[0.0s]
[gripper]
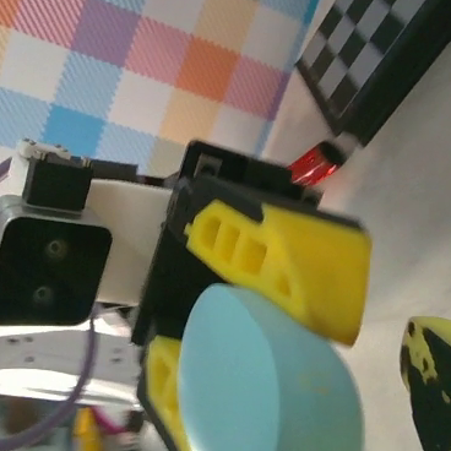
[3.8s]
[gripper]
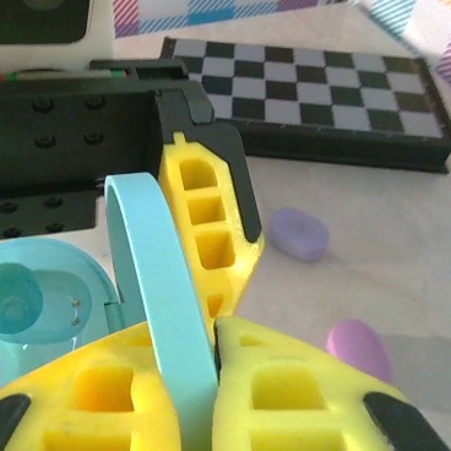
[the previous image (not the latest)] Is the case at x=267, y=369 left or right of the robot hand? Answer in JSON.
{"estimate": "right"}
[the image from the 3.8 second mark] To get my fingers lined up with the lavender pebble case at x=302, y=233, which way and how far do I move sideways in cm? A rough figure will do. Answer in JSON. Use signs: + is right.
{"right_cm": 11}
